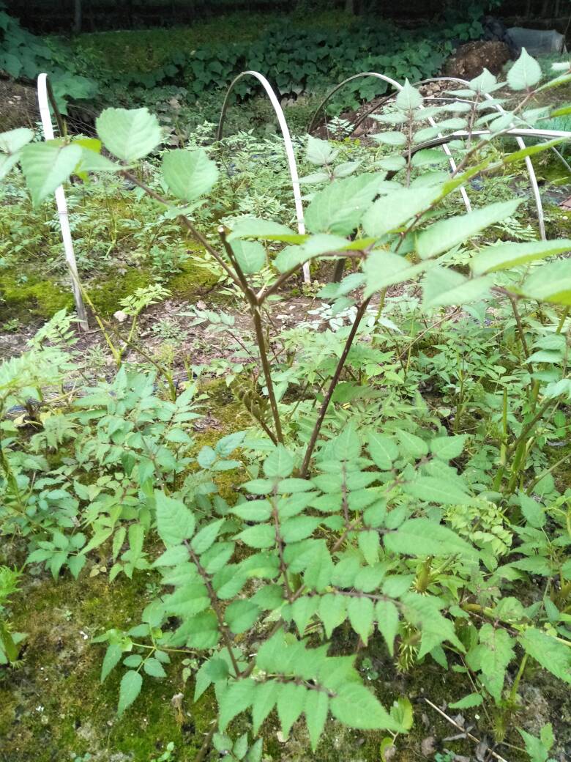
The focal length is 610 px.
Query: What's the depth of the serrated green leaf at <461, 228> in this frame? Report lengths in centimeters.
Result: Approx. 49.9 cm.
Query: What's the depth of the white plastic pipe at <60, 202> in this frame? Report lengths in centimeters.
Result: Approx. 156.1 cm.
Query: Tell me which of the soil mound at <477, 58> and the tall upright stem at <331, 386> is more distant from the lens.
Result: The soil mound.
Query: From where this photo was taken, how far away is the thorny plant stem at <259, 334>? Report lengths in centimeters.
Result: Approx. 66.2 cm.
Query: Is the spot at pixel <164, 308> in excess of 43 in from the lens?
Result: Yes.
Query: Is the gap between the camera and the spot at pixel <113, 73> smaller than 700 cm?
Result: Yes.
